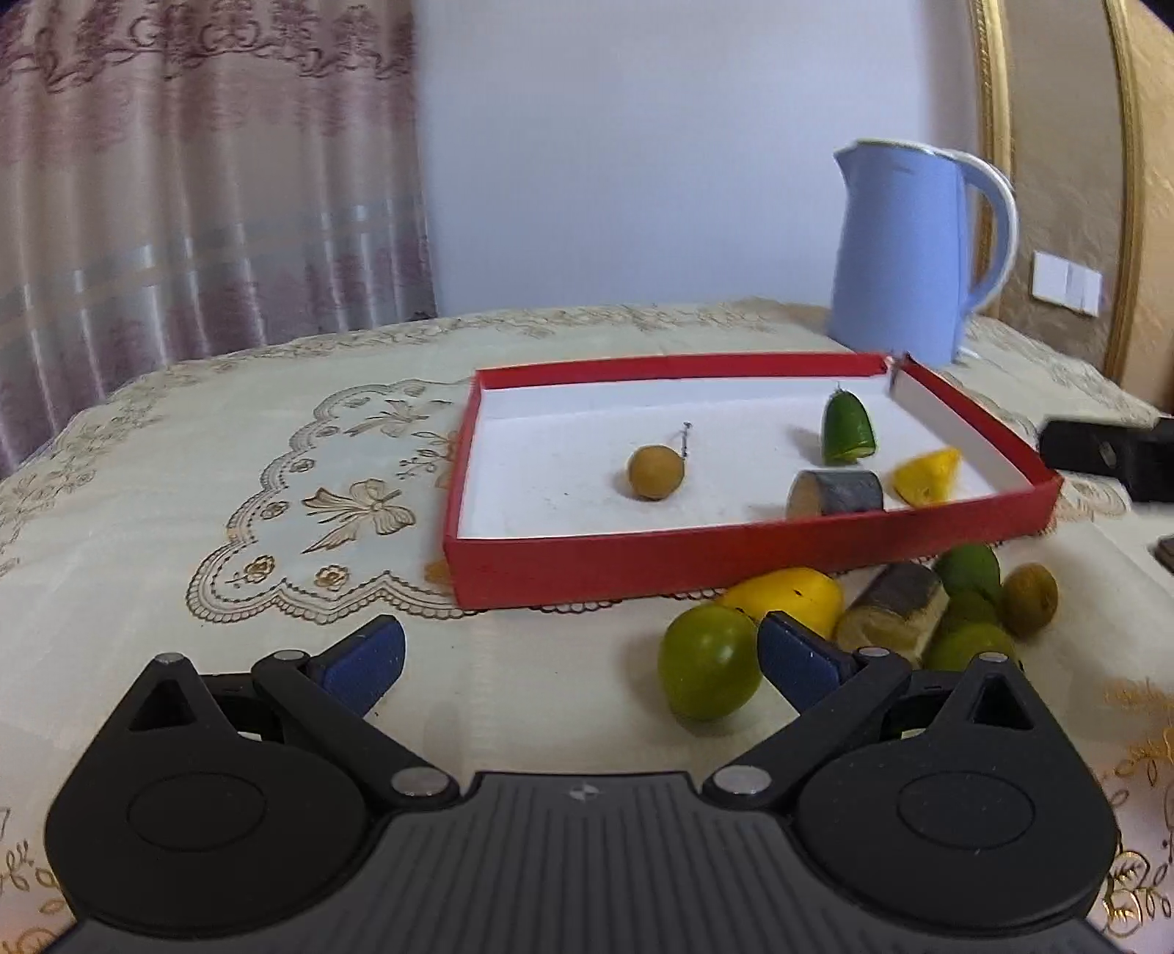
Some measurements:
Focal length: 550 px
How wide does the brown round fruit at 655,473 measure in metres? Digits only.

0.027

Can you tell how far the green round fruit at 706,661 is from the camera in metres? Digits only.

0.147

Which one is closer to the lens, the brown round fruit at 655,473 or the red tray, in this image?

red tray

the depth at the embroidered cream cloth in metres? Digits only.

0.307

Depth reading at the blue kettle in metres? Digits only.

0.437

